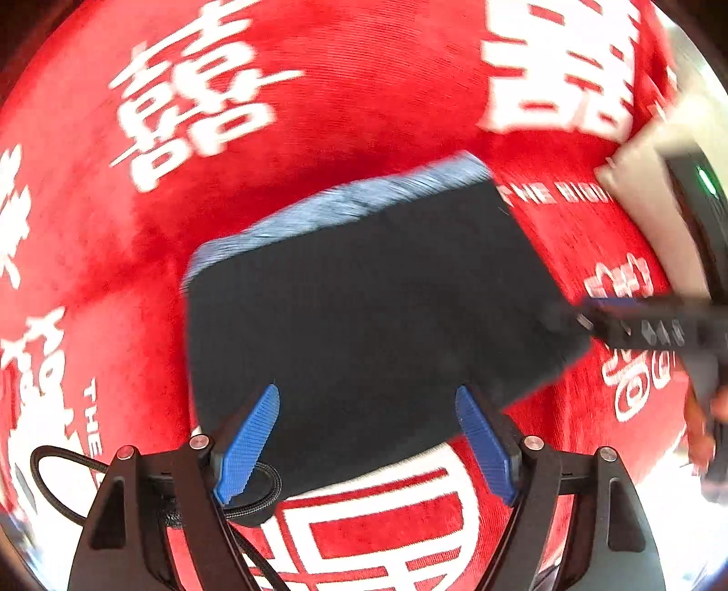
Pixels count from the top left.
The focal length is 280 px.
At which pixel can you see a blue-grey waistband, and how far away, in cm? (346, 205), 22.3 centimeters
